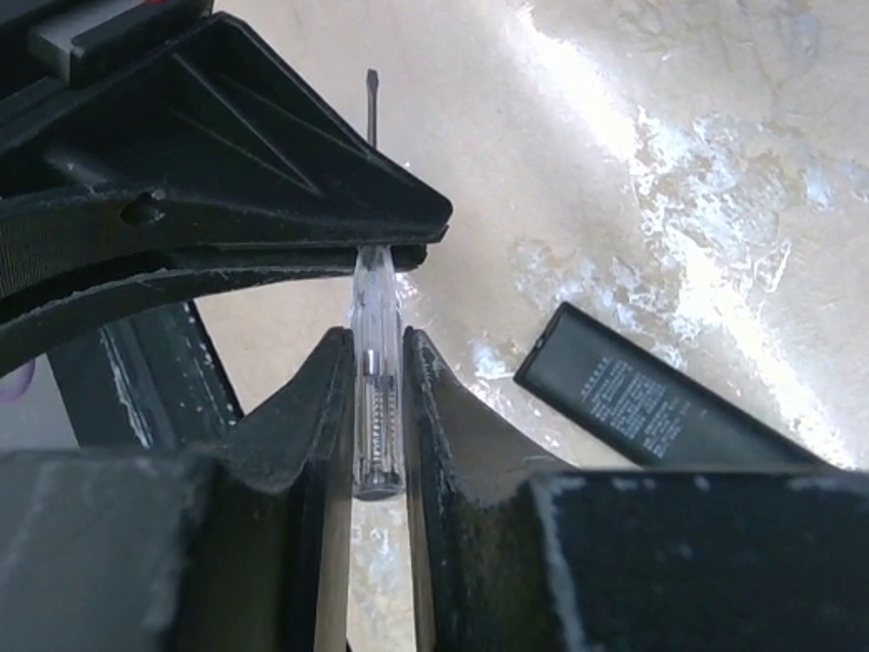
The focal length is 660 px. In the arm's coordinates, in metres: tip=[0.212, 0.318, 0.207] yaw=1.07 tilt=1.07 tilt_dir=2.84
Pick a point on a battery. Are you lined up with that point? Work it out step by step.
Battery: at (663, 419)
Where the gripper would land if it went straight down: (386, 342)
Gap right in the image: about 0.064 m
Gap up in the image: about -0.030 m
Image right, in the arm's axes = (cos(yaw), sin(yaw)) = (cos(1.07), sin(1.07)) = (0.480, 0.877)
Image up, in the arm's axes = (-sin(yaw), cos(yaw)) = (-0.877, 0.480)
Move = gap right * image right + gap up * image up = 0.064 * (0.480, 0.877) + (-0.030) * (-0.877, 0.480) = (0.057, 0.042) m
Target = tip + move = (0.212, 0.318) + (0.057, 0.042) = (0.269, 0.360) m
Distance to move = sqrt(0.057^2 + 0.042^2) = 0.071 m
Lined up (within 0.02 m)? 0.071 >= 0.02, so no
